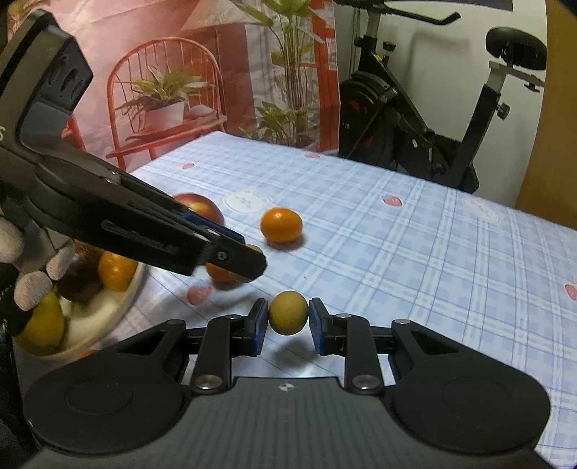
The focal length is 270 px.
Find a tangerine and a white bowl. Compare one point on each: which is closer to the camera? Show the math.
Tangerine: pixel (281, 226), depth ≈ 25.3 cm
White bowl: pixel (105, 307), depth ≈ 21.0 cm
Comparison: 21.0 < 25.3
Answer: white bowl
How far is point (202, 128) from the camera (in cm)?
88.9
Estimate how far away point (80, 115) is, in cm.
62.4
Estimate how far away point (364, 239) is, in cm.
26.7
